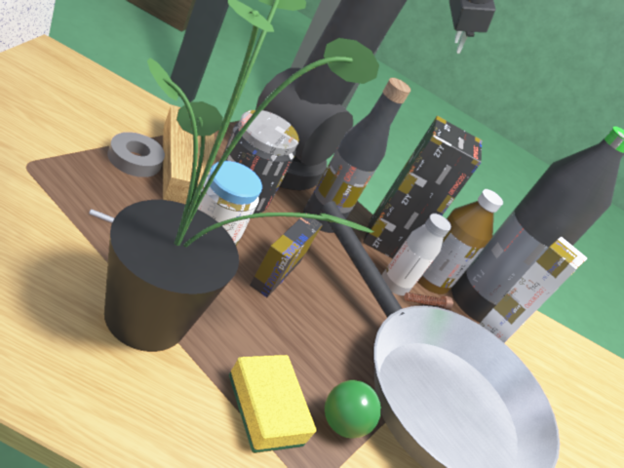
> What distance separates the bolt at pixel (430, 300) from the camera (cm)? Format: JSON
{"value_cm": 85.9}
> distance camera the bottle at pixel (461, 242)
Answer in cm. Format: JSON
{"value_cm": 84.1}
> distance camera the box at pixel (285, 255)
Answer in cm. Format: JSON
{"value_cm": 70.6}
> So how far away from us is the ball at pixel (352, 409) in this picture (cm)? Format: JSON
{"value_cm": 61.2}
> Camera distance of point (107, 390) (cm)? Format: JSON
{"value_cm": 57.1}
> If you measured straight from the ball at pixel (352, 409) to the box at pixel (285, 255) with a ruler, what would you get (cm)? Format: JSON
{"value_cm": 18.7}
